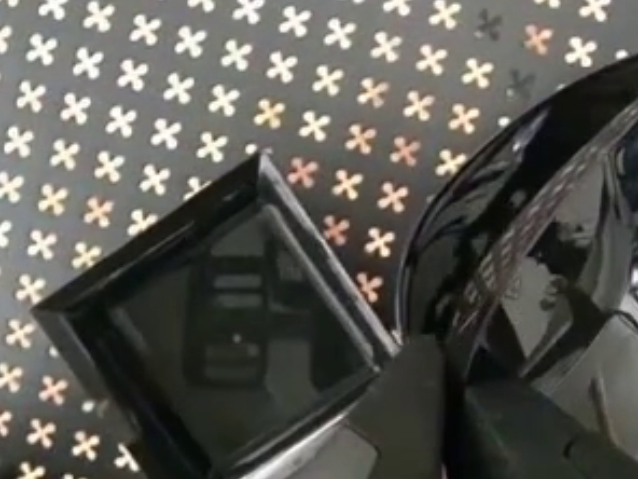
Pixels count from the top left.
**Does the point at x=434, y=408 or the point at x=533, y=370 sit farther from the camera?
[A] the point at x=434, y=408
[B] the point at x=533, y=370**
[B] the point at x=533, y=370

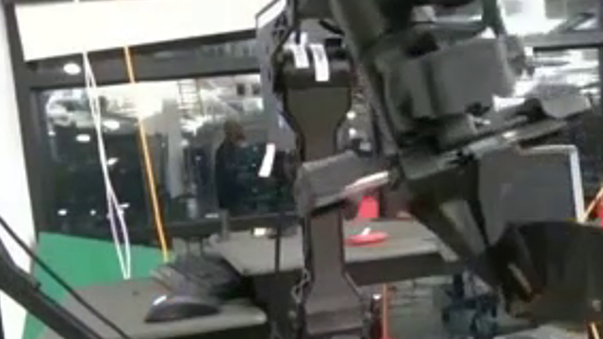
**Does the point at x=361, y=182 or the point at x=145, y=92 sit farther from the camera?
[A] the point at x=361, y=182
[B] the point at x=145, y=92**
[B] the point at x=145, y=92

